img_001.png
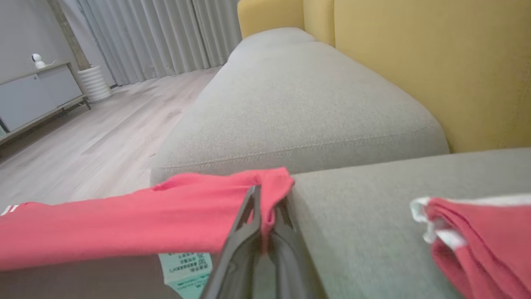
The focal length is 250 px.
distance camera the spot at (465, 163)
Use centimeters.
26.3 centimeters.
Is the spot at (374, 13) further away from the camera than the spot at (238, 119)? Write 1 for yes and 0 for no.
1
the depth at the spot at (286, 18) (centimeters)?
241.3 centimeters.
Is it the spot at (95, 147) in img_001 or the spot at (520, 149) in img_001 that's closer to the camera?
The spot at (520, 149) in img_001.
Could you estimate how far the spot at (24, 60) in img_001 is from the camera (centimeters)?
231.3 centimeters.
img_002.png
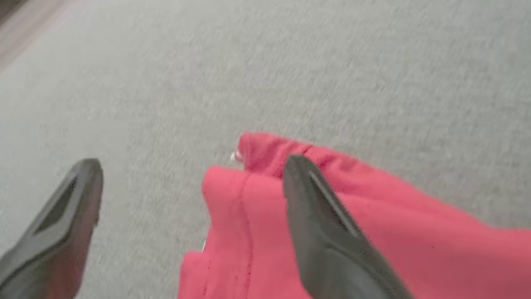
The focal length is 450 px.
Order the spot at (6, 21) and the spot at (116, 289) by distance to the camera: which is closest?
The spot at (116, 289).
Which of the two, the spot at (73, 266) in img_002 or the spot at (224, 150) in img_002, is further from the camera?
The spot at (224, 150) in img_002.
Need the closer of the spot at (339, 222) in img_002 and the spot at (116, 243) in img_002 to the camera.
The spot at (339, 222) in img_002.
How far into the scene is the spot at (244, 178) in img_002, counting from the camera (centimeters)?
16.4 centimeters.
